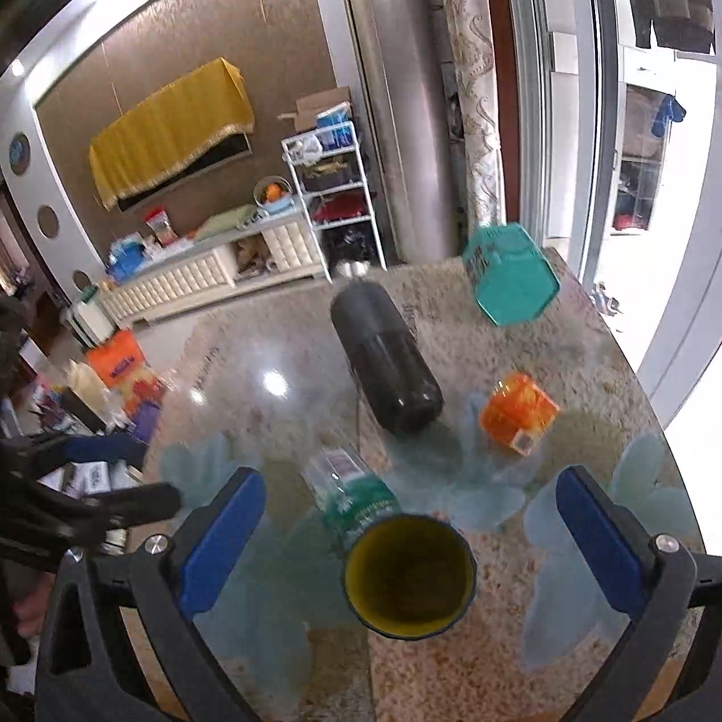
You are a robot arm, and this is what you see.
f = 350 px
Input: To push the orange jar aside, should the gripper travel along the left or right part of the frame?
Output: right
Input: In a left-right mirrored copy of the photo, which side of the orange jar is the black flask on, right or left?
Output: right
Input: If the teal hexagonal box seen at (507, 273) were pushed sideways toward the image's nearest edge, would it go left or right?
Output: right
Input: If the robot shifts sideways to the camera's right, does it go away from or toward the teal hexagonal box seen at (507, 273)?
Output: toward
